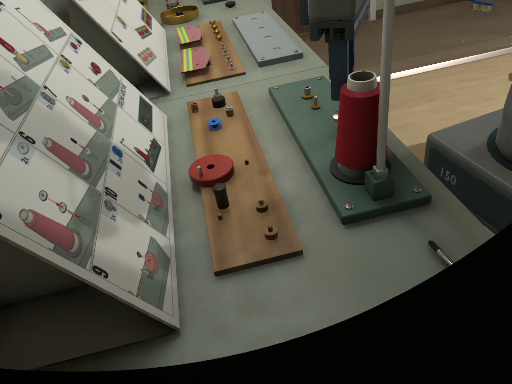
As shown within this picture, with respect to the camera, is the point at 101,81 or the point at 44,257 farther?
the point at 101,81

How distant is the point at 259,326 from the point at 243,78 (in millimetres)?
540

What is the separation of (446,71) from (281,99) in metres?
2.193

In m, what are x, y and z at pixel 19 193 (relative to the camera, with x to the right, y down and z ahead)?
(-0.173, 0.001, 0.302)

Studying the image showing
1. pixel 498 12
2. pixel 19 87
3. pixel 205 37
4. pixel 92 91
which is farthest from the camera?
pixel 498 12

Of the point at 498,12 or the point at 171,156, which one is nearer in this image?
the point at 171,156

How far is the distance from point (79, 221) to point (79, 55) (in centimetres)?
30.9

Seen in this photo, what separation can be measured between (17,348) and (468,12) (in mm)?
3729

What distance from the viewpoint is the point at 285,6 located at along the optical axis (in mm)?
3198

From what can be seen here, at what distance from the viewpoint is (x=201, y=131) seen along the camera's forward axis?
2.049ft

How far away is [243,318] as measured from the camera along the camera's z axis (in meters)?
0.363

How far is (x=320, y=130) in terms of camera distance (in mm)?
566

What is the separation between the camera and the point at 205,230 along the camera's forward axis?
1.510 feet

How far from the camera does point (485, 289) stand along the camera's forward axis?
0.020m

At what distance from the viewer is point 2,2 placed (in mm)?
466

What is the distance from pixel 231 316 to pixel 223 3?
1121 mm

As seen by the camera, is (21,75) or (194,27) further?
(194,27)

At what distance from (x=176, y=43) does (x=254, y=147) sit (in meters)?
0.567

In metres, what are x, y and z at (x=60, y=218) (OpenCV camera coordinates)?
(-0.152, 0.021, 0.322)

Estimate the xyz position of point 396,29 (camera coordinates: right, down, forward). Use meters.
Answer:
(1.067, -1.235, 3.141)

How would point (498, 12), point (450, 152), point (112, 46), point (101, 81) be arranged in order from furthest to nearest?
point (498, 12)
point (112, 46)
point (450, 152)
point (101, 81)

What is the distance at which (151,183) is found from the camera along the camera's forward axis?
487 mm

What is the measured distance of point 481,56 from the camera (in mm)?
2553
